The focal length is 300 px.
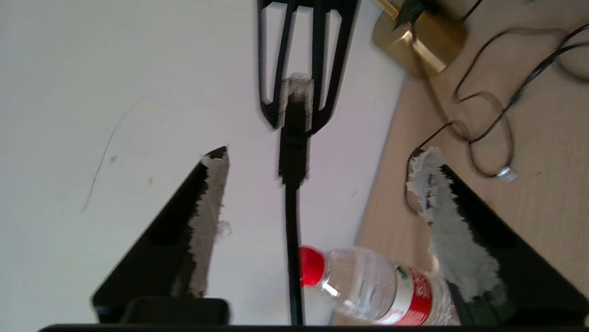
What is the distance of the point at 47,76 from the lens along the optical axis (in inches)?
12.65

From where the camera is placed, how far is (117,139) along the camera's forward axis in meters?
0.350

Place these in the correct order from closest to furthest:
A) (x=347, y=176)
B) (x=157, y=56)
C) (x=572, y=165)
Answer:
(x=572, y=165) < (x=157, y=56) < (x=347, y=176)

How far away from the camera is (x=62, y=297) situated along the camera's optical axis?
32.1 centimetres

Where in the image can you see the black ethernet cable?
(291,222)

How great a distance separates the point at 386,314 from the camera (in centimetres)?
27.6

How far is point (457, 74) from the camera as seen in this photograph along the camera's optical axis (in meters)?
0.467

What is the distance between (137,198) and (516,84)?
0.496m

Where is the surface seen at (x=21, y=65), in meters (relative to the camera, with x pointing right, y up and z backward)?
(-0.293, 0.110, -0.312)

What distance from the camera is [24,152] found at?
0.310m

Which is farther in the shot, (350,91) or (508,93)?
(350,91)

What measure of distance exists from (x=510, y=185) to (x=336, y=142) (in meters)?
0.247

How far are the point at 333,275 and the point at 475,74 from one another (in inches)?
14.74

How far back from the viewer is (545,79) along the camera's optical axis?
0.352m

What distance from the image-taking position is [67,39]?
0.331m

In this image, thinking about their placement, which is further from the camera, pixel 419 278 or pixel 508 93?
pixel 508 93

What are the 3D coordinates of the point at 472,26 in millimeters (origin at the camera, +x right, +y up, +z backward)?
(283, 230, -480)

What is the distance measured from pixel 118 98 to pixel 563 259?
19.48 inches
